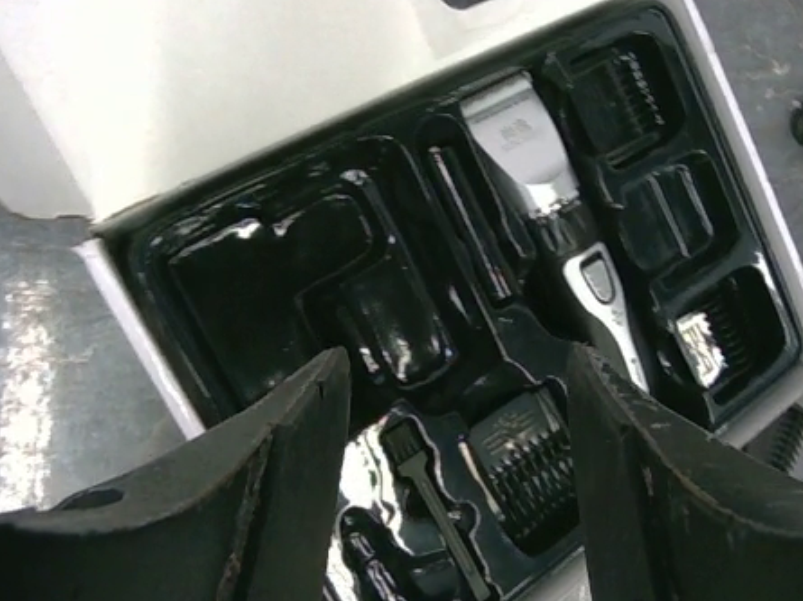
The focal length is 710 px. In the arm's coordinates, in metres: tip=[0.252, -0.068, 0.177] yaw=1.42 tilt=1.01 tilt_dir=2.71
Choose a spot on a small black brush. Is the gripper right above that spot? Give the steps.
Small black brush: pixel (405, 444)
Going straight down, the gripper lands at: (301, 340)
Offset right in the picture ≈ 0.030 m
Offset up in the picture ≈ -0.038 m
Picture right, in the arm's axes = (cos(yaw), sin(yaw)) = (cos(1.42), sin(1.42)) = (0.150, 0.989)
Picture up, in the arm's axes = (-sin(yaw), cos(yaw)) = (-0.989, 0.150)
Move = offset right × picture right + offset up × picture up = 0.030 × (0.150, 0.989) + (-0.038) × (-0.989, 0.150) = (0.042, 0.024) m
New position = tip + move = (0.252, -0.068) + (0.042, 0.024) = (0.294, -0.044) m
Length of the move = √(0.042² + 0.024²) = 0.048 m
Lined up (within 0.02 m)? 0.048 ≥ 0.02, so no
